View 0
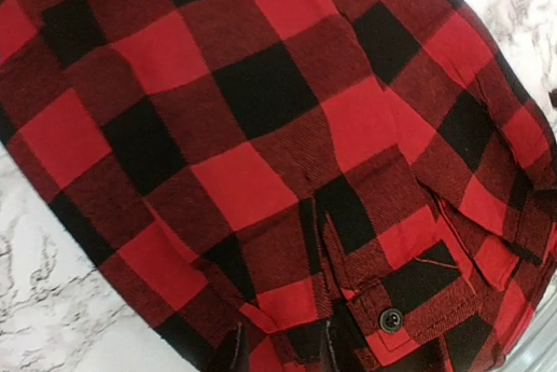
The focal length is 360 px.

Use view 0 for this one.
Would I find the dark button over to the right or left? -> right
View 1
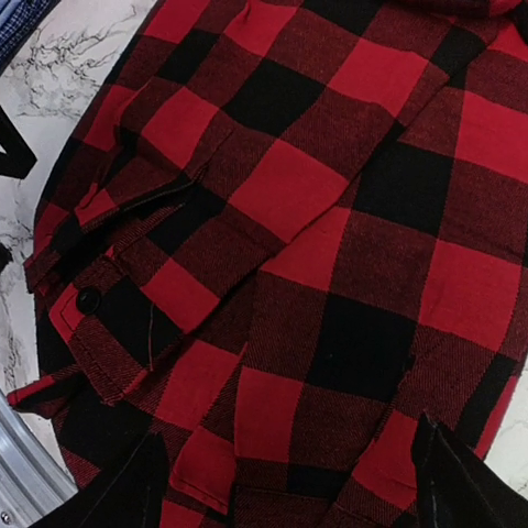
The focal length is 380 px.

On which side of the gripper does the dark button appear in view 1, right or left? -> left
